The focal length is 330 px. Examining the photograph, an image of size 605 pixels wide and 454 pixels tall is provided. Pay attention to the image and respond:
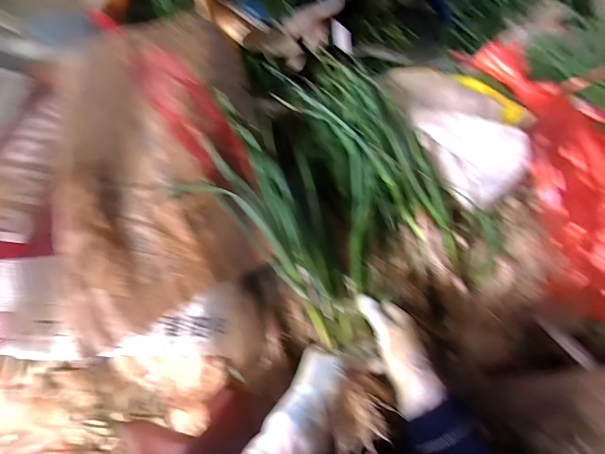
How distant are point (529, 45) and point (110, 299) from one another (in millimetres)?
1016

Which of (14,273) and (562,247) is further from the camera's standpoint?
(562,247)

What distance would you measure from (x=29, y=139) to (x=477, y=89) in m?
0.763

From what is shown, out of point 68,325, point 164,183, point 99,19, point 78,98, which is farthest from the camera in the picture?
point 99,19

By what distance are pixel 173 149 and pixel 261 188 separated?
0.149 metres

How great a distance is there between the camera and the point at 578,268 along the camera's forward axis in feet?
1.884

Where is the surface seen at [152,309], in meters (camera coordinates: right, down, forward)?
(-0.184, 0.101, 0.406)

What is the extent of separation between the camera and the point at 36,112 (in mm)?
509

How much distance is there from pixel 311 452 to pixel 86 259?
347 millimetres

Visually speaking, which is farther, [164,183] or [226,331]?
[164,183]

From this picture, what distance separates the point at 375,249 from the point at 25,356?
0.477 metres

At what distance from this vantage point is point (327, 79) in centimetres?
70.8

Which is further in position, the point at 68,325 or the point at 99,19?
the point at 99,19

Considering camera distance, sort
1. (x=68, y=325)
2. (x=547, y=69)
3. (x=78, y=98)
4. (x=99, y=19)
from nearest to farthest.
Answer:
1. (x=68, y=325)
2. (x=78, y=98)
3. (x=547, y=69)
4. (x=99, y=19)

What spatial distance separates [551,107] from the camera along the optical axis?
2.102ft

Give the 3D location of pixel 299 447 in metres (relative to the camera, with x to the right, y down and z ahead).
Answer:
(-0.003, 0.213, 0.321)

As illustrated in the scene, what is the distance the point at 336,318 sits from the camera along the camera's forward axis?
1.433 feet

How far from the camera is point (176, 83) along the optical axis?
0.564 m

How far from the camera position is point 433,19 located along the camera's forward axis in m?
1.014

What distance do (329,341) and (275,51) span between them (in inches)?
34.56

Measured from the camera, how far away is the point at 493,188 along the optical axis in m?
0.443

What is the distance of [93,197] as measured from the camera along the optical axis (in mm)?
457

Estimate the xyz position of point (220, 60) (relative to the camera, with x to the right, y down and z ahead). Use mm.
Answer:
(-151, -308, 612)
